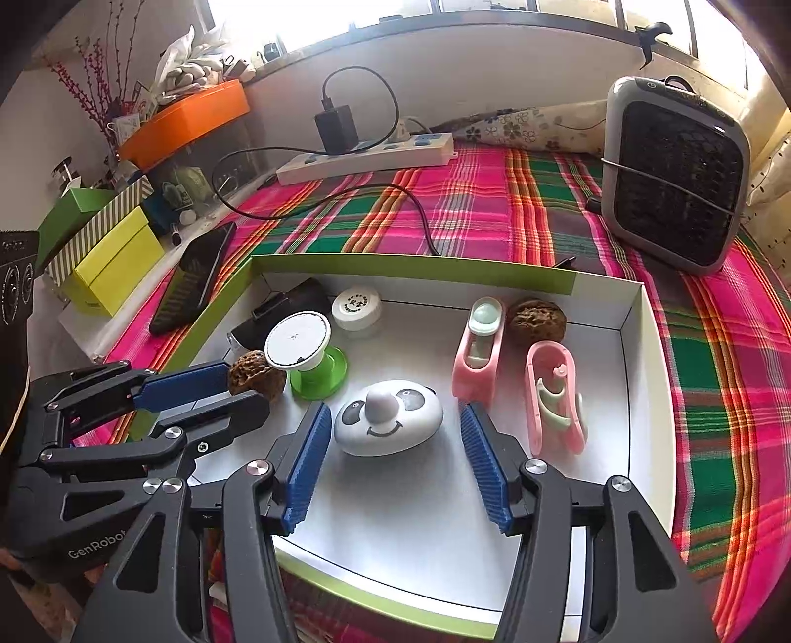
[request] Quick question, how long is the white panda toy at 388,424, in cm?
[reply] Around 4.5 centimetres long.
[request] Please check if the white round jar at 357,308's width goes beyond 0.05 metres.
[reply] nope
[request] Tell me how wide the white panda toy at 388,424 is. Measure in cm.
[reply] About 2.8 centimetres.
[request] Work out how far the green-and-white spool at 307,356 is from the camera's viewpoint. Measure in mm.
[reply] The camera is 128 millimetres from the green-and-white spool at 307,356.
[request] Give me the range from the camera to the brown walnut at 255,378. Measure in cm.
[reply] It's about 13.6 centimetres away.
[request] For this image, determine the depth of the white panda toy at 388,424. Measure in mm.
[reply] 110 millimetres, roughly.
